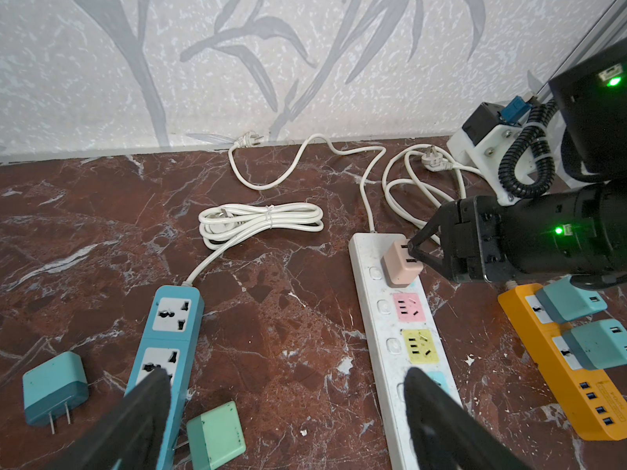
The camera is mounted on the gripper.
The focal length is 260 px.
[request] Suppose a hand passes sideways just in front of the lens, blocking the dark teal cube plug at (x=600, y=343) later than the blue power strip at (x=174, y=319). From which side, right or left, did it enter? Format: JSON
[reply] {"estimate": "left"}
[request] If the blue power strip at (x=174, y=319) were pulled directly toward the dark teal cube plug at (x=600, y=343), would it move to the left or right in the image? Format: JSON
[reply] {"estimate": "right"}
